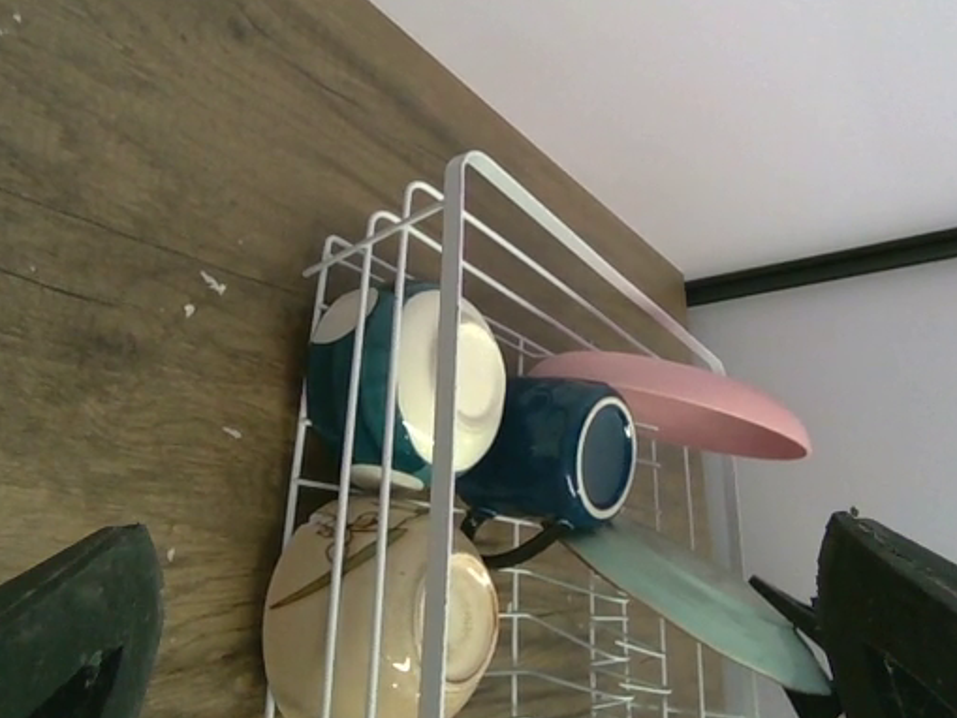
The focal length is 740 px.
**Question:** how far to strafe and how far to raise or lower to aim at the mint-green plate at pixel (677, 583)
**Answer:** right: 11.0 centimetres; down: 25.0 centimetres

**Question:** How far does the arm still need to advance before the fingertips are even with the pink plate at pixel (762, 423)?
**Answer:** 29.4 centimetres

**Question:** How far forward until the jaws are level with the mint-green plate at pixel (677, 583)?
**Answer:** 23.8 centimetres

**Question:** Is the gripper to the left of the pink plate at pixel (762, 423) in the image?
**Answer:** yes

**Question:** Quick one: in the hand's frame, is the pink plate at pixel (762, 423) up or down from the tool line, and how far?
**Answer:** down: 18.1 centimetres

